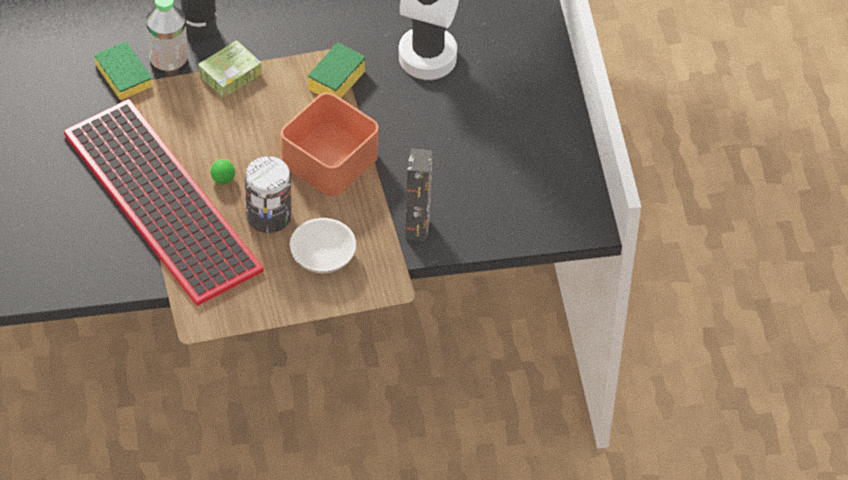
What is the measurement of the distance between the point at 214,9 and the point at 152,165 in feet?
1.092

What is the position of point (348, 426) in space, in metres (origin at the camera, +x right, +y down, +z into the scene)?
(-0.139, 0.344, 5.298)

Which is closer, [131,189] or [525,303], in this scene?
[131,189]

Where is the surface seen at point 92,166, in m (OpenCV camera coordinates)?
(-0.561, -0.124, 4.863)

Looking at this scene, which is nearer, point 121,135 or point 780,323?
point 121,135

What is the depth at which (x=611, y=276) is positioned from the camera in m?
4.940

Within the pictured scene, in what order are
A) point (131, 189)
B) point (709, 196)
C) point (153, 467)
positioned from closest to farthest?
point (131, 189)
point (153, 467)
point (709, 196)

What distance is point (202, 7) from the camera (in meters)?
4.990

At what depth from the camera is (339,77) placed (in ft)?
16.282

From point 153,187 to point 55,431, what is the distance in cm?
66.2

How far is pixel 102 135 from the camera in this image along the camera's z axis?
4.900 m

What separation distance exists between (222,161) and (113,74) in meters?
0.284

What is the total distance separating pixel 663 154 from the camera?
18.725 feet

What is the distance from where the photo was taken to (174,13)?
16.131 ft

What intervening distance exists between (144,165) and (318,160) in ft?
0.995

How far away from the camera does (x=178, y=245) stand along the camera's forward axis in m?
4.762

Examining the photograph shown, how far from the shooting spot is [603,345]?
509.7 cm
